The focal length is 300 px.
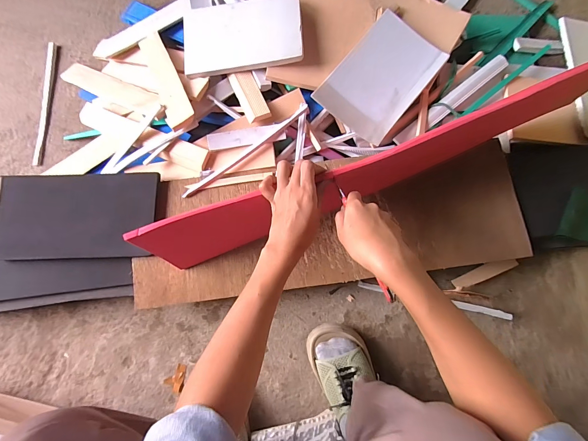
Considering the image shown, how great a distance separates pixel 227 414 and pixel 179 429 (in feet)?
0.15

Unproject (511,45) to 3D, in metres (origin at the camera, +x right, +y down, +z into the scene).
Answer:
(0.468, -0.377, 0.630)

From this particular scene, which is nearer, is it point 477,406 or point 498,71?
point 477,406

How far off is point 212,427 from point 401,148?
1.218ft

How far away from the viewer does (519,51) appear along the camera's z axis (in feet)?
2.05

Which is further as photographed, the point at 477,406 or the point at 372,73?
the point at 372,73

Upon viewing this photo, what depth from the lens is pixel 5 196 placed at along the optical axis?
0.56 m

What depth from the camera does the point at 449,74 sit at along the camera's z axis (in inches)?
23.07

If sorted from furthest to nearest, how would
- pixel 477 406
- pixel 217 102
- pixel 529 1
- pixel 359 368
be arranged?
pixel 529 1 → pixel 217 102 → pixel 359 368 → pixel 477 406

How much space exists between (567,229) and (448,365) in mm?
453

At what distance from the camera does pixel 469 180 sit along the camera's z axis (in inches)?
21.86

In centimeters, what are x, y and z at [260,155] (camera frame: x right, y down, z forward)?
(-6.1, -12.2, 56.9)

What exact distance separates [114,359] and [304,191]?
1.678ft

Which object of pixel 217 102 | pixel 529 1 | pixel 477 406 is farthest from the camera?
pixel 529 1

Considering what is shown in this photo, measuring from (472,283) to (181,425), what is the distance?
538 mm

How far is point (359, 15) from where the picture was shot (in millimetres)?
572

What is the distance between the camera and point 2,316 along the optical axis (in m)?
0.61

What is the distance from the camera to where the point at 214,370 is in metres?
0.30

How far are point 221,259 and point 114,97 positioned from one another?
41.3 centimetres

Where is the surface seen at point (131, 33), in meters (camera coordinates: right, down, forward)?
(-0.358, -0.415, 0.677)

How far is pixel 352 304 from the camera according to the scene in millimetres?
595

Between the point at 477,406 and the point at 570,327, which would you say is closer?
the point at 477,406

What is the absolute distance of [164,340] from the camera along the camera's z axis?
0.59 metres
